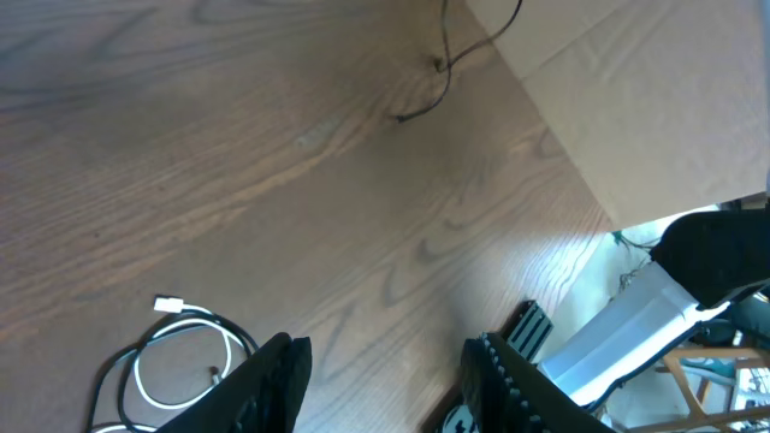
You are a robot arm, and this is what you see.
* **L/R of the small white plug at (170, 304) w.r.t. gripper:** Left
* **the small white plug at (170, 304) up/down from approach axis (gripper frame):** 7.9 in down
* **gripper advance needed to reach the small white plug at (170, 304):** 10.5 in
